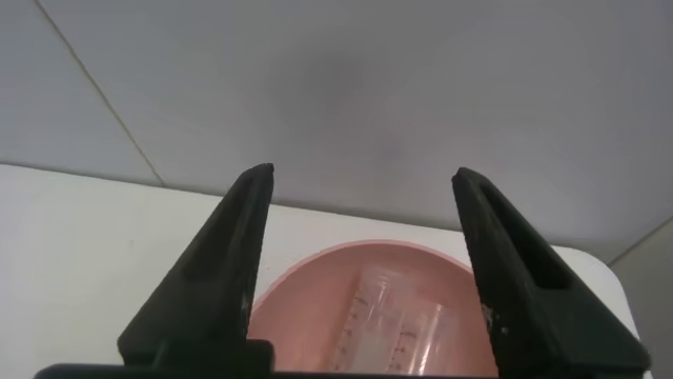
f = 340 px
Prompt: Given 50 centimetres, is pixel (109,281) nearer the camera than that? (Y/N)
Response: Y.

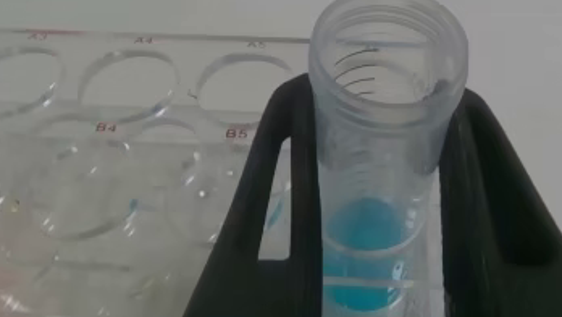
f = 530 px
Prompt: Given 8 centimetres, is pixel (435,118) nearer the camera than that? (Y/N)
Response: N.

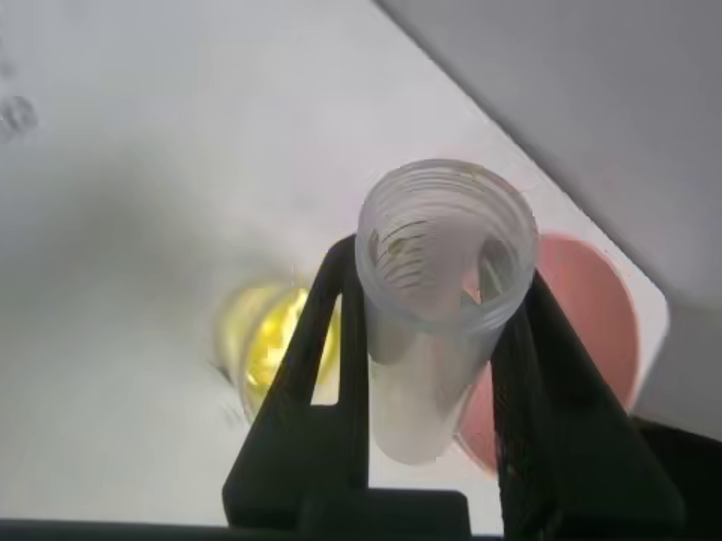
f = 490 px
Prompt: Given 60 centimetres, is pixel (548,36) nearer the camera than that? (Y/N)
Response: Y.

